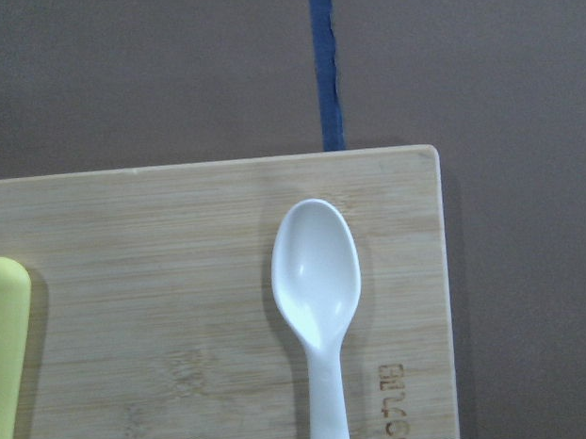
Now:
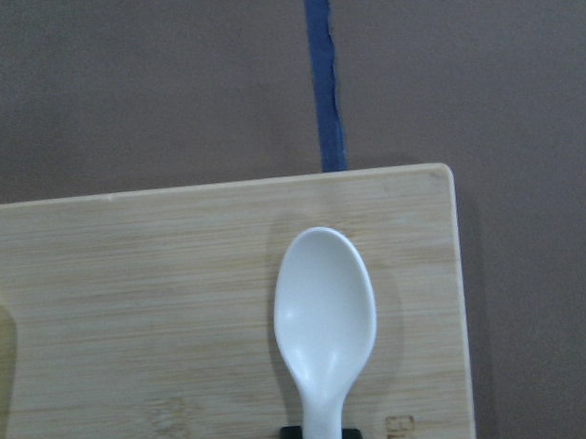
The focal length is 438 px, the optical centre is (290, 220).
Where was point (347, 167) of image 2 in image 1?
[345, 147]
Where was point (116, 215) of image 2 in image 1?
[140, 187]
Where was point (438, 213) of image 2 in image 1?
[426, 188]
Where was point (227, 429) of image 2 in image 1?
[240, 377]
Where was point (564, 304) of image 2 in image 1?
[533, 270]
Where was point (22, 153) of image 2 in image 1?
[48, 131]
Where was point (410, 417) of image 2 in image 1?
[399, 365]
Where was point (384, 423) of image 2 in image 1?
[378, 371]
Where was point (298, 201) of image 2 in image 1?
[303, 176]
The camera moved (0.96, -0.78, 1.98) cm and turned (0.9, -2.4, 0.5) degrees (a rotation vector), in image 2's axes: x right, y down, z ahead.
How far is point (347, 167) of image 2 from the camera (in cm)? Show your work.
Same point in image 1: (345, 147)
Lens distortion: small
With the camera's turn undone = (345, 147) rotated by (-0.9, 2.4, -0.5) degrees = (363, 153)
Parallax in x = 363 − 347 = 16 px
Pixels from centre = 363 − 290 = 73 px
Depth = (focal length × move right − pixels from centre × move ahead) / parallax = (438 × 0.96 − 73 × 1.98) / 16 = (420.48 − 144.54) / 16 = 275.94 / 16 = 17.2 cm
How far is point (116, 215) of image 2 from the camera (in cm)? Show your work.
Same point in image 1: (140, 187)
Lens distortion: small
With the camera's turn undone = (140, 187) rotated by (-0.9, 2.4, -0.5) degrees = (160, 196)
Parallax in x = 160 − 116 = 44 px
Pixels from centre = 160 − 290 = -130 px
Depth = (focal length × move right − pixels from centre × move ahead) / parallax = (438 × 0.96 − (-130) × 1.98) / 44 = (420.48 − (-257.4)) / 44 = 677.88 / 44 = 15.4 cm
